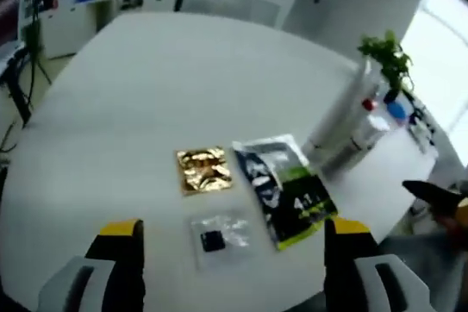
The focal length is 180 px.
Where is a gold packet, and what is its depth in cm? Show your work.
Pixel: (205, 172)
Endpoints: (180, 173), (226, 166)
Size in pixels = √((226 − 180)² + (173 − 166)²) = 47 px
Real size ≈ 6.0 cm
Depth = focal length × real size / size in pixels = 180 × 6.0 / 47 = 23.0 cm
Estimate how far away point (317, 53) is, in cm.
84.5
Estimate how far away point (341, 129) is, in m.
0.226
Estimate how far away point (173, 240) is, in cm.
16.3
